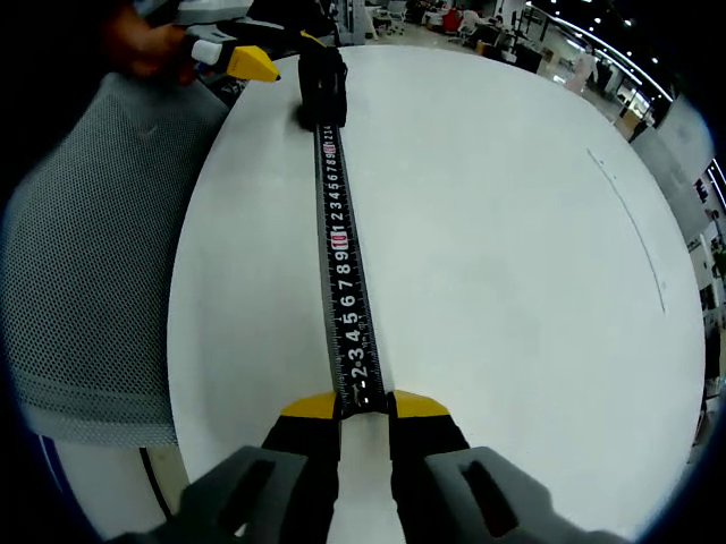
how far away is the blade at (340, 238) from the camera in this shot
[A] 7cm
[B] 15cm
B
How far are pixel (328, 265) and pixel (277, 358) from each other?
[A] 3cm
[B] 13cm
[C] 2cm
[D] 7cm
D
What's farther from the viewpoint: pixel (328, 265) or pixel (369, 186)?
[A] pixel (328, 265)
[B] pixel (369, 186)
B
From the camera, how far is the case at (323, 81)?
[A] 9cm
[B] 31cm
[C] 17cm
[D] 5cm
C
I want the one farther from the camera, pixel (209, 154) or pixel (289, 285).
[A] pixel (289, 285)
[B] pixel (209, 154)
B
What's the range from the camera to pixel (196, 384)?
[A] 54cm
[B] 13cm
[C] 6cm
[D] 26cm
B
